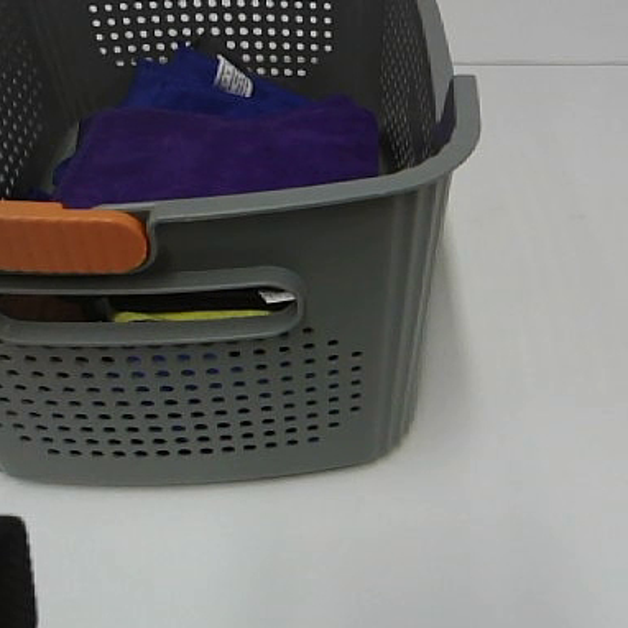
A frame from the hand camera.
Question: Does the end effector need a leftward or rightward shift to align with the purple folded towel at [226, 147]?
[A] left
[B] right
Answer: A

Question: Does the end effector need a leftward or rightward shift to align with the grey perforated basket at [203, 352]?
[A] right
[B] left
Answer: B

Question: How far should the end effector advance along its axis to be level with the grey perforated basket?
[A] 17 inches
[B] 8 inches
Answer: B

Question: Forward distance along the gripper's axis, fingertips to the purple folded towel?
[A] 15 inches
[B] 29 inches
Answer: A

